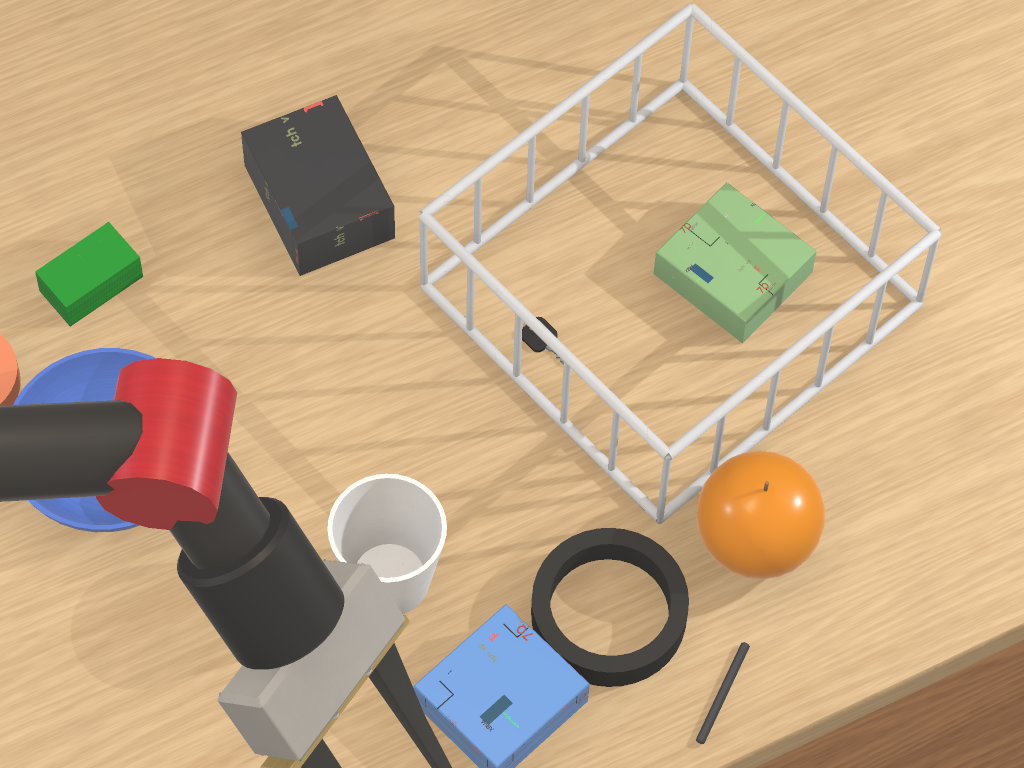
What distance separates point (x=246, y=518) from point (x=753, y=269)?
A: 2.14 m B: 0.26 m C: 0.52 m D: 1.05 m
C
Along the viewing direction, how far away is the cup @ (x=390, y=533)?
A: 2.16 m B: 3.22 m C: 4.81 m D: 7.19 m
A
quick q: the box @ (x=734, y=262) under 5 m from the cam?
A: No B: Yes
B
